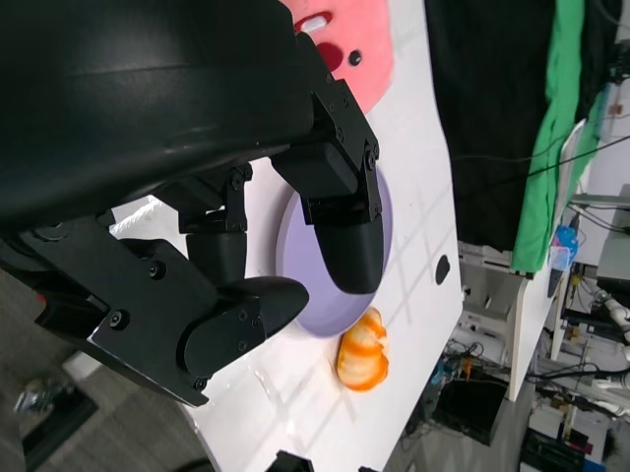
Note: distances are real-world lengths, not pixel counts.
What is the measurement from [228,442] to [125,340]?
0.338m

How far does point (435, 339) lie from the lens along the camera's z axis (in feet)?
2.577

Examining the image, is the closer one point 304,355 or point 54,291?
point 54,291

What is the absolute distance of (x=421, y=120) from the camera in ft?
1.849

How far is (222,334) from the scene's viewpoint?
97mm

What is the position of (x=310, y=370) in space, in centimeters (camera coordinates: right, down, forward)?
(-1.1, 15.5, 45.0)

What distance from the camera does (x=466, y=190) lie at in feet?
3.295

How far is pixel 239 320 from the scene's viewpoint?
10.2 centimetres

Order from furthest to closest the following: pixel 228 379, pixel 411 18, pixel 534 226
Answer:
1. pixel 534 226
2. pixel 411 18
3. pixel 228 379

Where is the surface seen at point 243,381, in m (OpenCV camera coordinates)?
(-0.072, 0.137, 0.366)

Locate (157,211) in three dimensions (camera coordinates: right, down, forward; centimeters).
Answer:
(-11.3, -1.7, 27.0)

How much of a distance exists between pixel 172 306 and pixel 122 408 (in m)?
1.159

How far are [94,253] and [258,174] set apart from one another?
0.270 meters

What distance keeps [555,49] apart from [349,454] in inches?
31.05

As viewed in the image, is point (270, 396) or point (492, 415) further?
point (492, 415)

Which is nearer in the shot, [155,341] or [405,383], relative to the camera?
[155,341]

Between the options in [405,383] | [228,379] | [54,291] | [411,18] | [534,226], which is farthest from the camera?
[534,226]

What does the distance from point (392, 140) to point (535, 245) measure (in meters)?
0.687

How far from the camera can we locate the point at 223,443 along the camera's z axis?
359mm

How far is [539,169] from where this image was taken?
0.871 m

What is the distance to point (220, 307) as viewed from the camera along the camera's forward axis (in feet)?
0.326

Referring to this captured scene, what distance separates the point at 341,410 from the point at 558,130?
0.776 metres

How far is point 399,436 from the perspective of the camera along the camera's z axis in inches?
28.17
